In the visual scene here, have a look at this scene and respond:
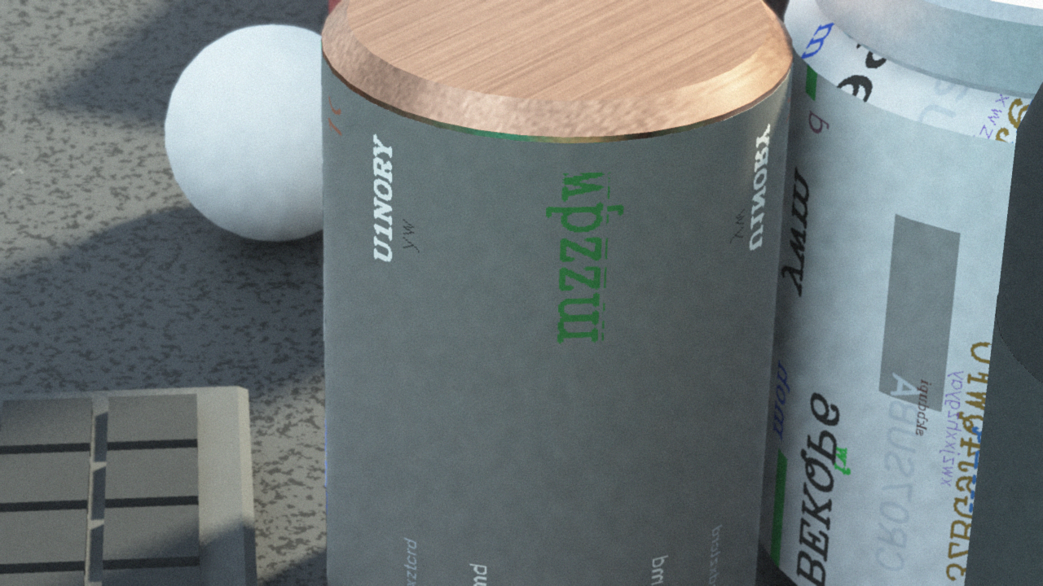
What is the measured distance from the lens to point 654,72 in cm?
43.2

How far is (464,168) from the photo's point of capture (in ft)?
1.398

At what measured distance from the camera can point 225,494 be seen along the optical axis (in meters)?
0.505

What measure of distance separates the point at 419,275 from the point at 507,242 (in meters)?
0.017

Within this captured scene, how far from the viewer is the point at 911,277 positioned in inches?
17.89

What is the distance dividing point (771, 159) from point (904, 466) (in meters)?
0.060

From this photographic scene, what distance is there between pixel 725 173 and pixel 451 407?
0.183 ft

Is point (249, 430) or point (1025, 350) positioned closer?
point (1025, 350)

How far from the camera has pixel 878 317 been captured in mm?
462

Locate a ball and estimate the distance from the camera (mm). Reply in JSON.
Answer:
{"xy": [252, 133], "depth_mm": 592}

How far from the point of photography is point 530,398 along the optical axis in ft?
1.449

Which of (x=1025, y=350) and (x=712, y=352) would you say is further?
(x=712, y=352)

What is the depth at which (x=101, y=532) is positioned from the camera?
49.3cm

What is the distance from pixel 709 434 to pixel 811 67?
0.061 m

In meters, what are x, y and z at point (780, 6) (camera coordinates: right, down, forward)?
(0.067, -0.074, 0.744)

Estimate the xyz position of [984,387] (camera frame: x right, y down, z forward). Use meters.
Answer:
(0.073, 0.015, 0.457)

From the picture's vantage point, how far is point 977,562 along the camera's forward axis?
1.202 ft

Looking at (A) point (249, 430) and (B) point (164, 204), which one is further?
(B) point (164, 204)
